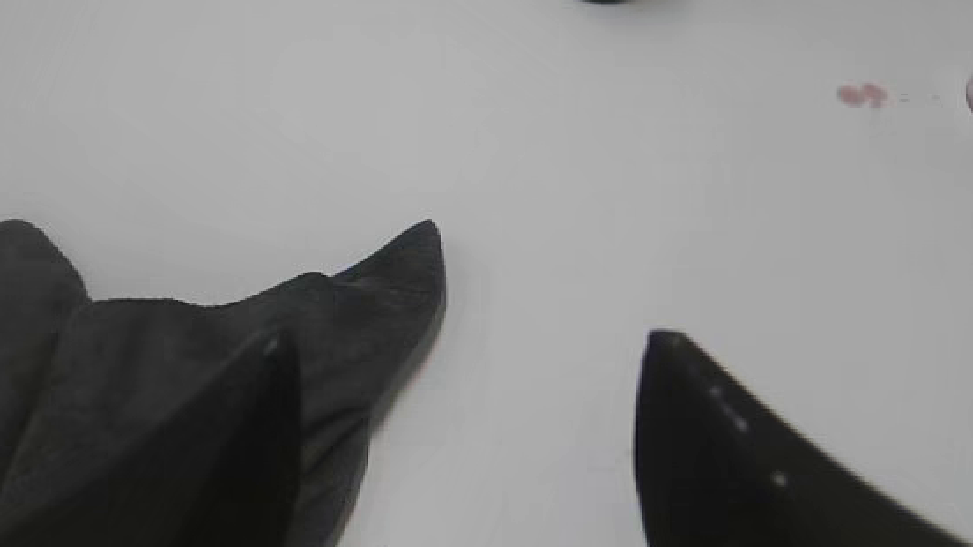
Project the fingertip-to-dark grey cloth at (113, 387) vector onto the approach axis: how long is it? Report lengths in inches.
Answer:
5.9 inches
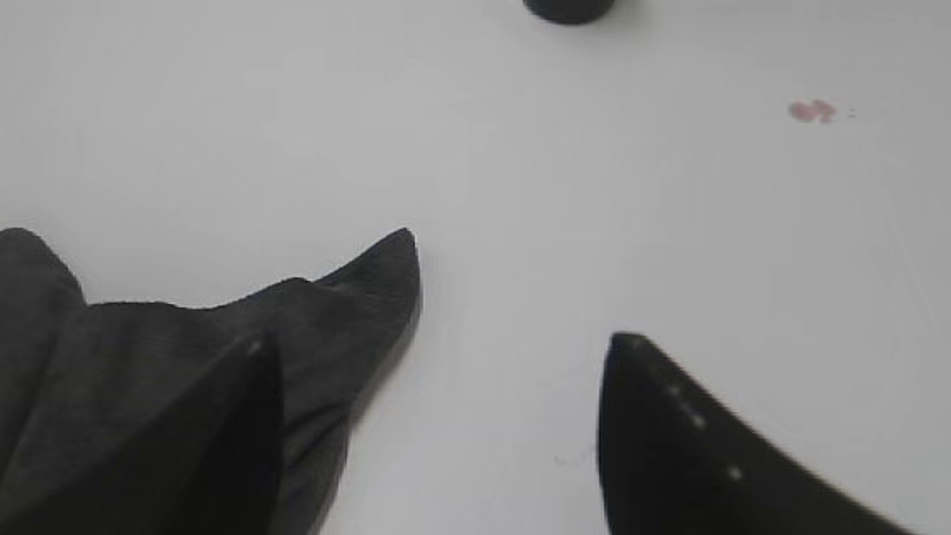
Project the fingertip-to-dark grey cloth at (140, 354) vector onto the approach axis: how long is it? Report lengths in inches.
Answer:
6.2 inches
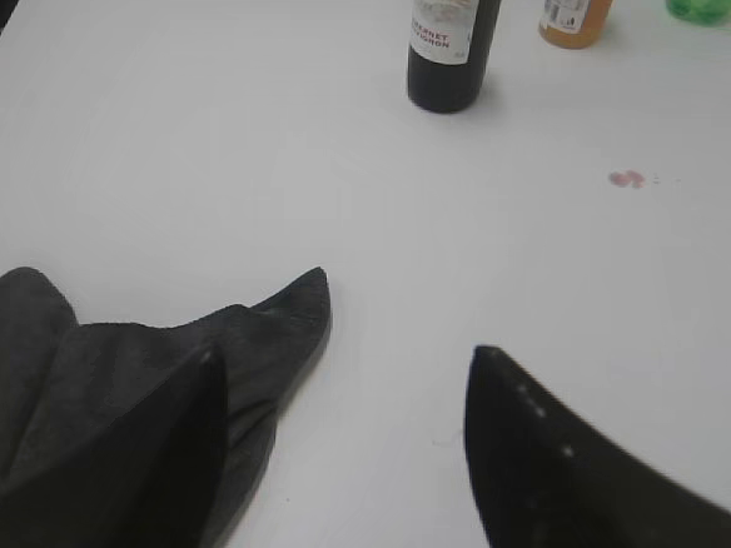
Project the fingertip-to-dark grey cloth at (94, 412) vector onto the approach axis: how long is it? Report lengths in inches.
Answer:
5.6 inches
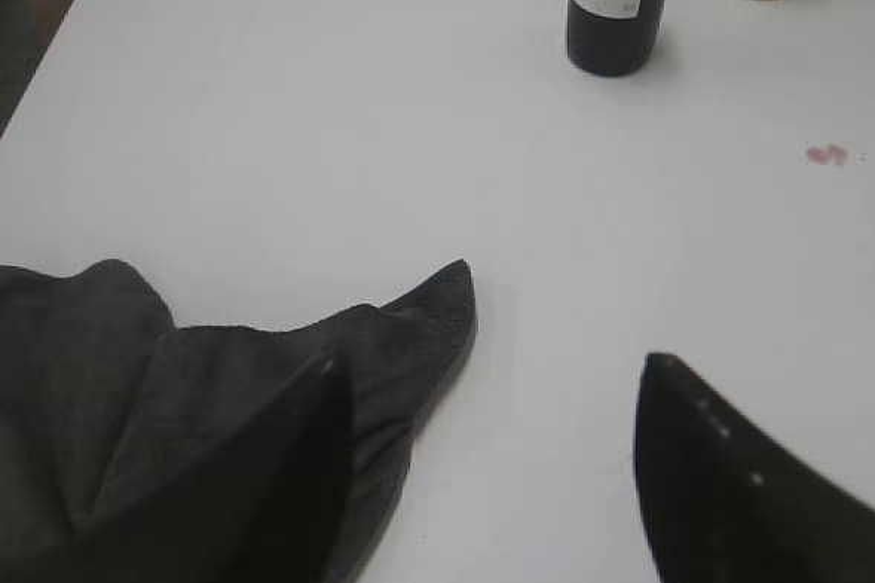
Project the fingertip-to-dark grey cloth at (180, 400) vector onto the approach axis: how long is it? Report lengths in inches.
Answer:
5.8 inches
